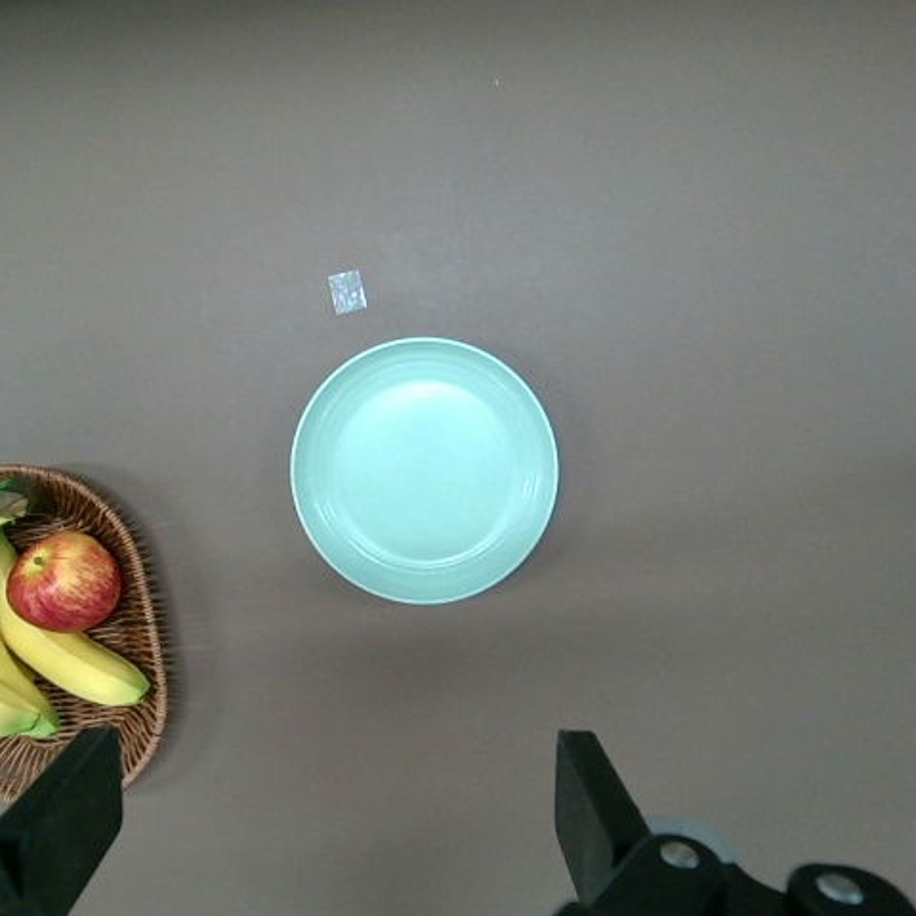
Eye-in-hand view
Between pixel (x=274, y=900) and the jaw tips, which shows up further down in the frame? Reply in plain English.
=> In the frame, pixel (x=274, y=900) appears further down.
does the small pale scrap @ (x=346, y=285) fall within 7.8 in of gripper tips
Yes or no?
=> no
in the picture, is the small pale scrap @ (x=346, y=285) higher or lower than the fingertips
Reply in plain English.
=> The small pale scrap @ (x=346, y=285) is higher in the picture.
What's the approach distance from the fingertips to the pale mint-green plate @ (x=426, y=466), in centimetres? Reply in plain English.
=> Looking down the gripper's axis, the fingertips are behind the pale mint-green plate @ (x=426, y=466) by 40 cm.
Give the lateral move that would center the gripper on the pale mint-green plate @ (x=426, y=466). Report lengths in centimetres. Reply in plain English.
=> In the left-right direction, the pale mint-green plate @ (x=426, y=466) is displaced from the claw by 4 cm right.
